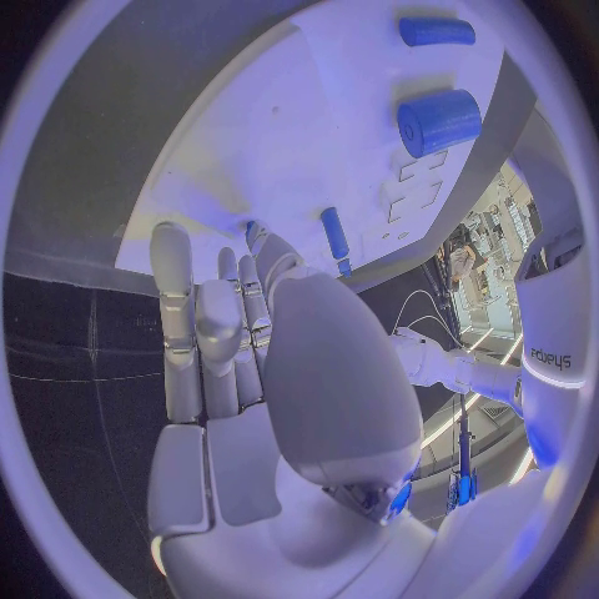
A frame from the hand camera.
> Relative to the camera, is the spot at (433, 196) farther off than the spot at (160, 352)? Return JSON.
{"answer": false}
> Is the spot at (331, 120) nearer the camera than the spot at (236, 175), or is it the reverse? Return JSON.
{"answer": "spot at (331, 120)"}
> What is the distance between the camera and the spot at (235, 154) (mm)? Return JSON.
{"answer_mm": 89}
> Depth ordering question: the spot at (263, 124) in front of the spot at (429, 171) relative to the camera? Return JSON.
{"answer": true}
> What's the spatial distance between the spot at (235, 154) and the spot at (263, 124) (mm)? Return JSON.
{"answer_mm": 24}
